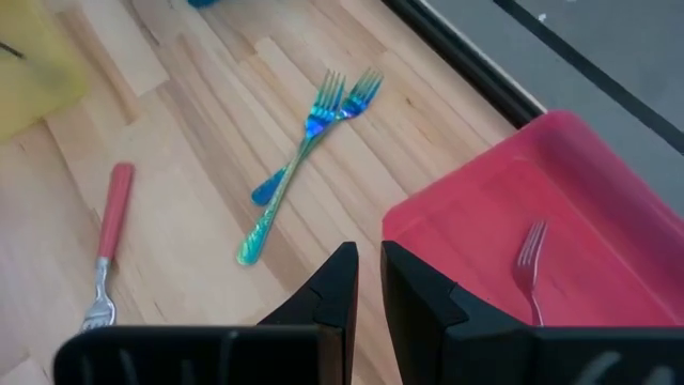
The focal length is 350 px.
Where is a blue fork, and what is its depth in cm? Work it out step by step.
Location: (324, 111)
Opposite edges: (247, 264), (340, 76)
Apparent size = √((340 - 247)² + (264 - 76)²) = 210 px
True size ≈ 21.7 cm
Distance = focal length × true size / apparent size = 350 × 21.7 / 210 = 36.2 cm
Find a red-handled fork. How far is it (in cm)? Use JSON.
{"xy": [526, 265], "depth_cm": 29.9}
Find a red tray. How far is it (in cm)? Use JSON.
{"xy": [552, 176], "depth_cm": 32.2}
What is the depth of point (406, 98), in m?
0.363
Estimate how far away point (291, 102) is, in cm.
36.7
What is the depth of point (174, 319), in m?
0.298
